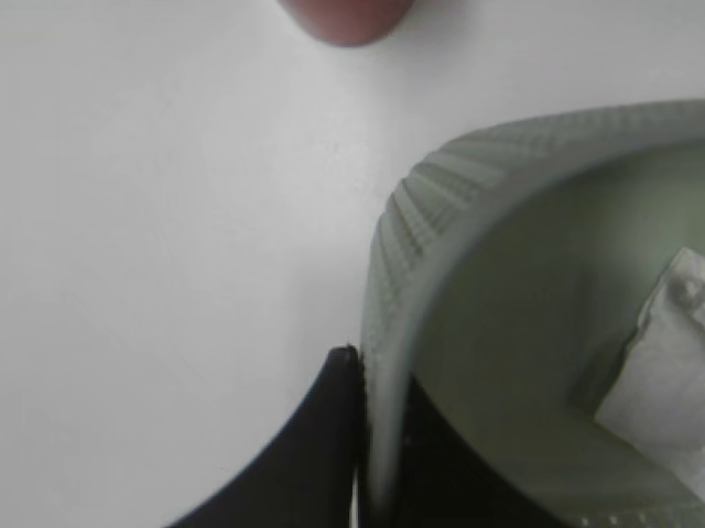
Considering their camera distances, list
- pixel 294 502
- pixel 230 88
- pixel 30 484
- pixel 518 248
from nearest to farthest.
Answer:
pixel 294 502 < pixel 518 248 < pixel 230 88 < pixel 30 484

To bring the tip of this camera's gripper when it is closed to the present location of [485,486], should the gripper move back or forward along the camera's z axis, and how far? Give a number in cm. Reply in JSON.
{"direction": "back", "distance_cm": 5.0}

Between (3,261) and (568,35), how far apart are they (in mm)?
240

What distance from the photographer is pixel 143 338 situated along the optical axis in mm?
232

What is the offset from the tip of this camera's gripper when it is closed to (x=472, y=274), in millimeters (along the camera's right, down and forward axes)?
(35, -26, 52)

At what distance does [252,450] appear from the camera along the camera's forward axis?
0.240m

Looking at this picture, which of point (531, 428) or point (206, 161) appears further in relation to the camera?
point (206, 161)

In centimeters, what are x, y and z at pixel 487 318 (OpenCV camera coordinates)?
(4.3, 2.3, 17.5)

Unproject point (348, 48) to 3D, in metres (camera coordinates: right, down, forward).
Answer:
(-0.001, -0.074, 0.204)

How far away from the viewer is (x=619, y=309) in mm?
186

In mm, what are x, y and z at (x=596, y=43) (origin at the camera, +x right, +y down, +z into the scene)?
(88, -73, 197)

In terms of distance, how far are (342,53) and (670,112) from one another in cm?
11.8

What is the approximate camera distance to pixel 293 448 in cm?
7.9

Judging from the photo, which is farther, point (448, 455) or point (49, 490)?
point (49, 490)

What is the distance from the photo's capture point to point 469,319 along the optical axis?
173mm

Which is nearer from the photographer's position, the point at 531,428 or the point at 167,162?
the point at 531,428

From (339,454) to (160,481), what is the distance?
0.656ft

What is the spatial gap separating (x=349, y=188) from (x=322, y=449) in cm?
14.5

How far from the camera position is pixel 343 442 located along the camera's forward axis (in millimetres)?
84

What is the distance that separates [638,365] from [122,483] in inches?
8.67

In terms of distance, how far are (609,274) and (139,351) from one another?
18.8 centimetres

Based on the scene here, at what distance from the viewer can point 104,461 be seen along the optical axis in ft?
0.803

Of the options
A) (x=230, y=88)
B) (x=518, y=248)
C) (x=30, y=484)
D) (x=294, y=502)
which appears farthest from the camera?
(x=30, y=484)

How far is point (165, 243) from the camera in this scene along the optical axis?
223 millimetres

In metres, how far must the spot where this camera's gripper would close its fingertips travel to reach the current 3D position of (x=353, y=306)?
0.104

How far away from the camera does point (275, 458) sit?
0.252 ft

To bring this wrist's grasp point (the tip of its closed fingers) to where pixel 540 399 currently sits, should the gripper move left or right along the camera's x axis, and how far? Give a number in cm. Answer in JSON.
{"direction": "right", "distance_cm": 6.1}
